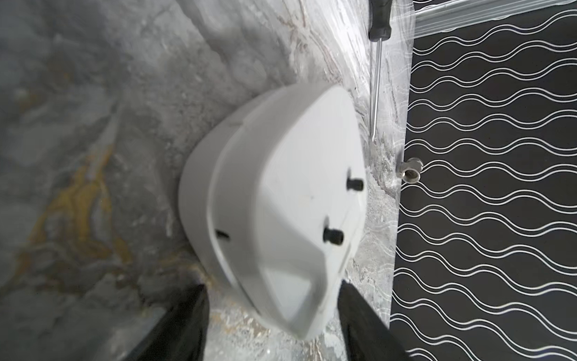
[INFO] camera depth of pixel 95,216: 6.4cm.
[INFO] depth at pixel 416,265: 45.8cm.
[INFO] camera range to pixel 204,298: 9.1cm.
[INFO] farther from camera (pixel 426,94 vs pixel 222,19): Pixel 426,94.
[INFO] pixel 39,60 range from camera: 5.1cm.
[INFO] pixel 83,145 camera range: 5.9cm.
